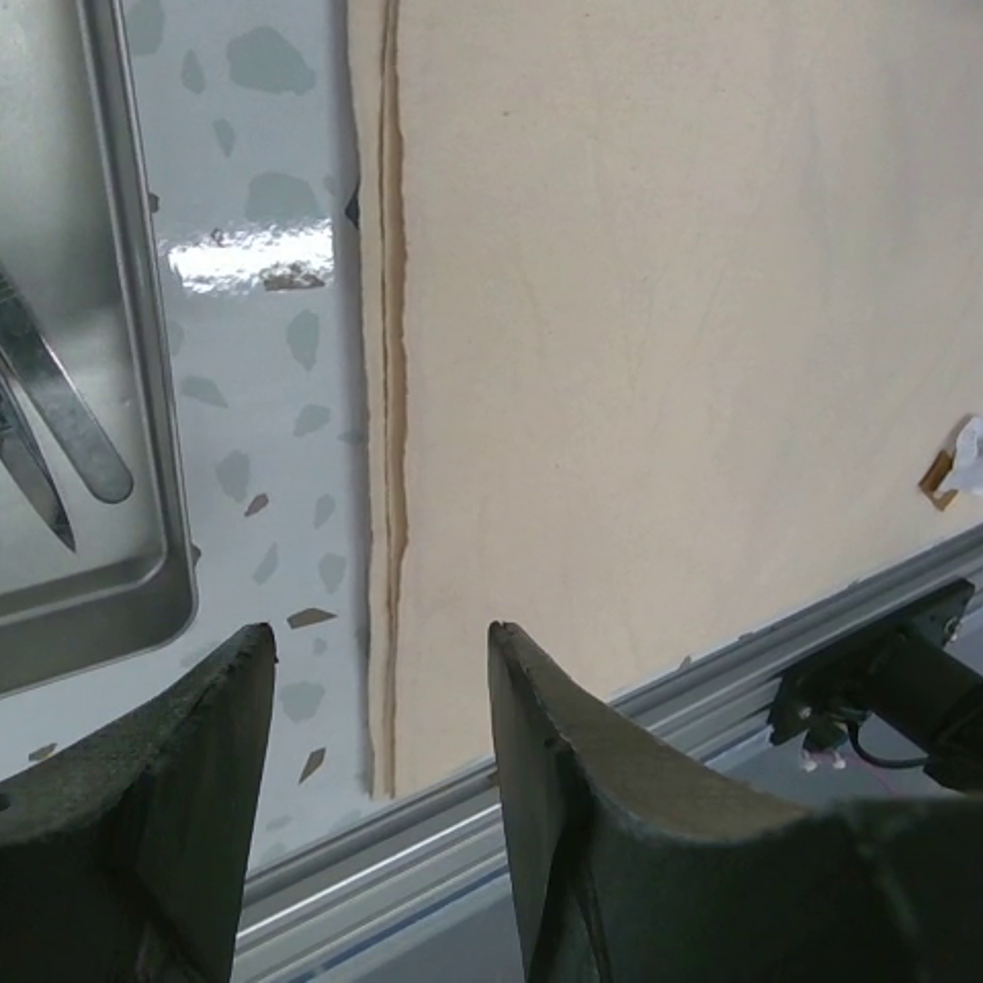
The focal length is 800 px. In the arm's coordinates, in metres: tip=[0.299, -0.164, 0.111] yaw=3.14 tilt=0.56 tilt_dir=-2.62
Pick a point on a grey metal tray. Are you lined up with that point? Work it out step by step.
Grey metal tray: pixel (29, 132)
Where the gripper would land: (221, 414)
Gap right in the picture ≈ -0.032 m
Gap up in the picture ≈ 0.075 m
Picture right, in the arm's axes = (cos(yaw), sin(yaw)) = (cos(3.14), sin(3.14)) = (-1.000, 0.002)
Picture up, in the arm's axes = (-sin(yaw), cos(yaw)) = (-0.002, -1.000)
Move = gap right · picture right + gap up · picture up = -0.032 · (-1.000, 0.002) + 0.075 · (-0.002, -1.000) = (0.032, -0.075) m
Goal = tip + move = (0.299, -0.164) + (0.032, -0.075) = (0.331, -0.239) m
Length of the move = √(0.032² + (-0.075)²) = 0.082 m
Lined up (within 0.02 m)? 0.082 ≥ 0.02, so no
